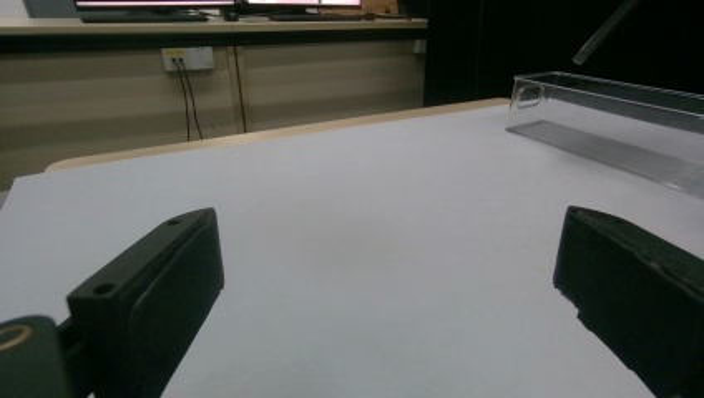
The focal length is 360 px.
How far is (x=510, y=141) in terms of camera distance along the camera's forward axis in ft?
1.535

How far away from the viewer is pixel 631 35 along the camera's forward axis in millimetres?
970

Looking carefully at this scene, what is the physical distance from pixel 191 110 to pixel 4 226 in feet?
4.063

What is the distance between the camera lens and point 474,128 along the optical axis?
0.510 m

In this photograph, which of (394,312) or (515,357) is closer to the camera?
(515,357)

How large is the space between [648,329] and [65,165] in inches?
21.78

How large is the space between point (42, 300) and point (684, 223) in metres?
0.482

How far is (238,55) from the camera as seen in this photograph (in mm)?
1415

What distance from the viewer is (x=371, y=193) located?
34.0cm

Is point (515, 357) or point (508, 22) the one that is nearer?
point (515, 357)

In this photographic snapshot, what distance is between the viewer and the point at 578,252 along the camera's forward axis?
0.280 ft

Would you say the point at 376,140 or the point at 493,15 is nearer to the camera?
the point at 376,140

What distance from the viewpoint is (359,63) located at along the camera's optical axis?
1698mm

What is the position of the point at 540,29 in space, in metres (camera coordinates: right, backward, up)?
(0.636, -1.211, 0.578)

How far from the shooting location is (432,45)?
140.9 centimetres

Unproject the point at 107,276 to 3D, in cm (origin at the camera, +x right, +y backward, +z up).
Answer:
(-4.2, -6.1, -1.3)

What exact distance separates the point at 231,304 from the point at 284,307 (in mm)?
32
